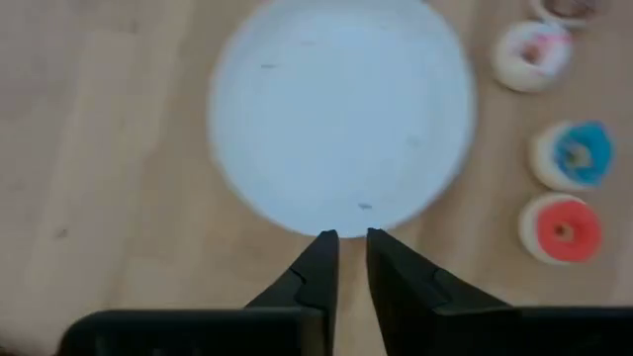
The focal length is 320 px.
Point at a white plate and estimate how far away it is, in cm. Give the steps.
Location: (341, 103)
Edges: (208, 118), (473, 118)
Size in the image = 473 - 208 = 265 px
True size: about 20.3 cm
Distance from the camera = focal length * true size / size in the image = 320 * 20.3 / 265 = 24.5 cm
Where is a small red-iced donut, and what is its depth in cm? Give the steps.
Location: (559, 223)
Edges: (560, 194), (560, 263)
Size in the image = 263 - 194 = 69 px
True size: about 4.9 cm
Distance from the camera = focal length * true size / size in the image = 320 * 4.9 / 69 = 22.7 cm
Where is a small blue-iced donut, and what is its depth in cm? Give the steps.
Location: (570, 149)
Edges: (571, 124), (571, 190)
Size in the image = 190 - 124 = 66 px
True size: about 4.7 cm
Distance from the camera = focal length * true size / size in the image = 320 * 4.7 / 66 = 22.8 cm
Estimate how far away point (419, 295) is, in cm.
6.2
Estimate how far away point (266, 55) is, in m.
0.26
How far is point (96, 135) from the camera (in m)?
0.28
